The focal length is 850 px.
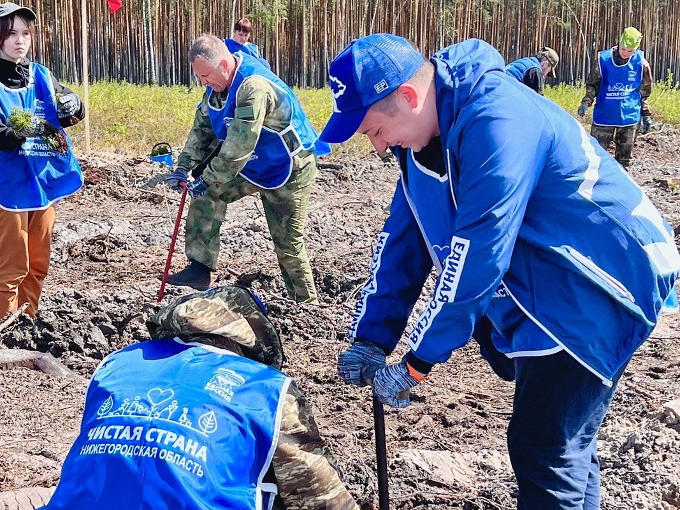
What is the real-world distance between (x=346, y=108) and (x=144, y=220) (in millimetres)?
6063

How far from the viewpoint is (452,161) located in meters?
2.07

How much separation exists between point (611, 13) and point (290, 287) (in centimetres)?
1800

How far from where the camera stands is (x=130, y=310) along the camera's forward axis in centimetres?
536

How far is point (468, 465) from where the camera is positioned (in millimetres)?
3410

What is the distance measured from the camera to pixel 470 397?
14.0 ft

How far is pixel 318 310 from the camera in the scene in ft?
18.1

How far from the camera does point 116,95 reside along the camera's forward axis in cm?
1384

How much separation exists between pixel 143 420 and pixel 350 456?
5.74ft

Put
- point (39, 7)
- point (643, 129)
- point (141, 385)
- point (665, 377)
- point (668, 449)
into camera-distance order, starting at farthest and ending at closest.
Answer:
point (39, 7) > point (643, 129) > point (665, 377) > point (668, 449) > point (141, 385)

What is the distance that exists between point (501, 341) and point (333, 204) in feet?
21.2

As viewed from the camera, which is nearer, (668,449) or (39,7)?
(668,449)

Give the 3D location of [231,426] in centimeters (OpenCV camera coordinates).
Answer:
(-25, 39, 195)

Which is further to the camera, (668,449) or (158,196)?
(158,196)

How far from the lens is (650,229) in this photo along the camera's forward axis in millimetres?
2114

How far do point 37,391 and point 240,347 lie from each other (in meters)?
2.21

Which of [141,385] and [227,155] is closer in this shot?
[141,385]

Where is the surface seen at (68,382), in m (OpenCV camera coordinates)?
(-1.36, 0.64, 4.26)

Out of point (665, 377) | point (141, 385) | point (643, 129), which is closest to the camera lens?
point (141, 385)

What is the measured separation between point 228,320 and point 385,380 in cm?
44

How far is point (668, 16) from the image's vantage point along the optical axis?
69.0 feet

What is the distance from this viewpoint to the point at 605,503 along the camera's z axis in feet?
9.89

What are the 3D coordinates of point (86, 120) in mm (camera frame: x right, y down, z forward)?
(-2903, -1547, 9753)
